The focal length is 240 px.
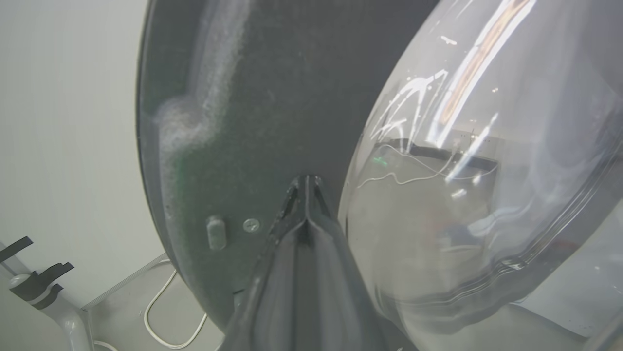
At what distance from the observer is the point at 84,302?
0.617 meters

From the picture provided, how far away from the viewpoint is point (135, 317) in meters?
0.655

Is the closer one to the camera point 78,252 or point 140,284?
point 78,252

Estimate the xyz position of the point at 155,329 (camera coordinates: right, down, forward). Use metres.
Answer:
(-0.413, 0.433, 0.622)

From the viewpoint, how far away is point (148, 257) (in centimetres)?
69.6

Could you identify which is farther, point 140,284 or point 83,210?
point 140,284

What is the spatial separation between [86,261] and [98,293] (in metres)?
0.124

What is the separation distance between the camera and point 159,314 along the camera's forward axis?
65.8cm

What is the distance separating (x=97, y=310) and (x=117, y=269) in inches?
6.83

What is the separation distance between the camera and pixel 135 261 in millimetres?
674

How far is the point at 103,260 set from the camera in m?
0.615

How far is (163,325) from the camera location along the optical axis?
62.8cm

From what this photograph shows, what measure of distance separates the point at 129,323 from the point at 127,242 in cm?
23.2

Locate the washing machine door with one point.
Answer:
(228, 121)

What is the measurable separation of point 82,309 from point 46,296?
0.382 feet

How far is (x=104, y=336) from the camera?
612mm

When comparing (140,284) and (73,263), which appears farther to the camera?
(140,284)

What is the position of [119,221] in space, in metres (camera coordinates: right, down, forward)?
(-0.488, 0.135, 0.598)
